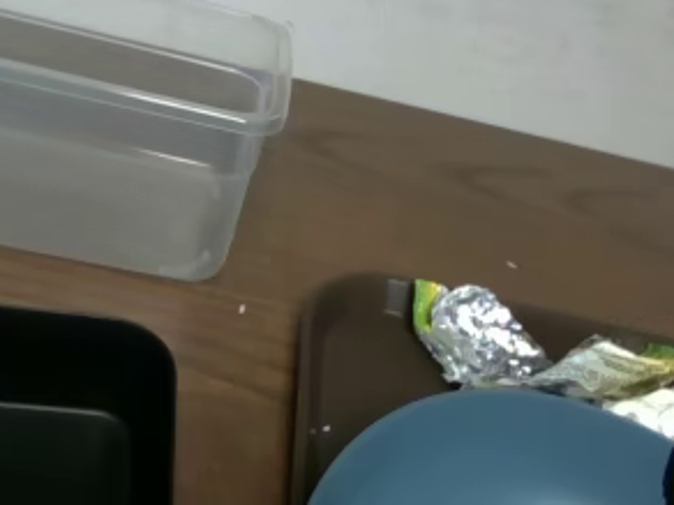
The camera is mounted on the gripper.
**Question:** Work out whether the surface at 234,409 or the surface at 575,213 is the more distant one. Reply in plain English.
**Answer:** Between the surface at 234,409 and the surface at 575,213, the more distant from the lens is the surface at 575,213.

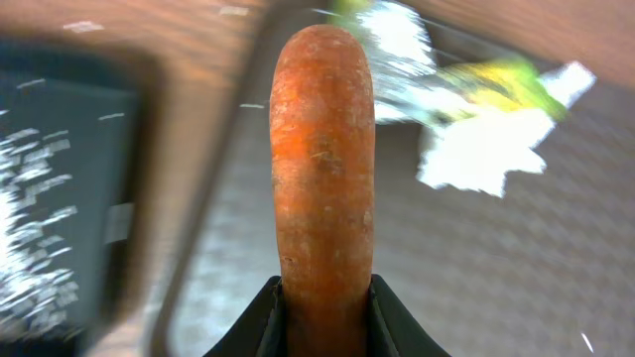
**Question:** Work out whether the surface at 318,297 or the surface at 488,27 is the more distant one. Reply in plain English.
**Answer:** Between the surface at 318,297 and the surface at 488,27, the more distant from the lens is the surface at 488,27.

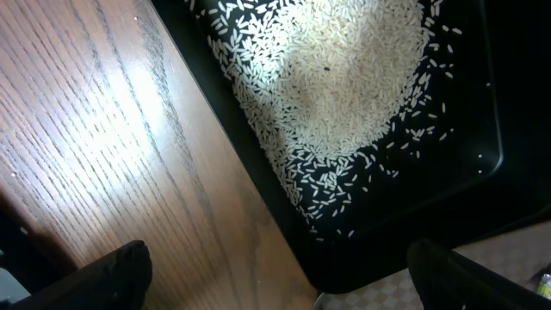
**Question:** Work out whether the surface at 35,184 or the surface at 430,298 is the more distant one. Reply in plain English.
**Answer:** Between the surface at 35,184 and the surface at 430,298, the more distant from the lens is the surface at 35,184.

